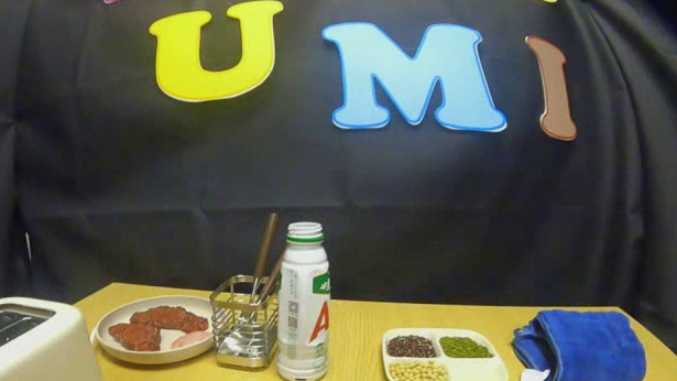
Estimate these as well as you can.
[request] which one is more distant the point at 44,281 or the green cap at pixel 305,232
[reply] point at 44,281
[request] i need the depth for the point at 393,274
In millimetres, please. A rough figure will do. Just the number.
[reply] 722
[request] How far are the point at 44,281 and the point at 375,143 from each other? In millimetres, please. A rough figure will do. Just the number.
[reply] 951
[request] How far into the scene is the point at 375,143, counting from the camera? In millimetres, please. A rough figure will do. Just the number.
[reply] 726
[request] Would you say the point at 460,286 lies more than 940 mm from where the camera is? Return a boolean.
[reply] false
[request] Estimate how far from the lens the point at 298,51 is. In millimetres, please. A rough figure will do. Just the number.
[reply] 732
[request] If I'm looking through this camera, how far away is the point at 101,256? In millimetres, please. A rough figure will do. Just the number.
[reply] 727
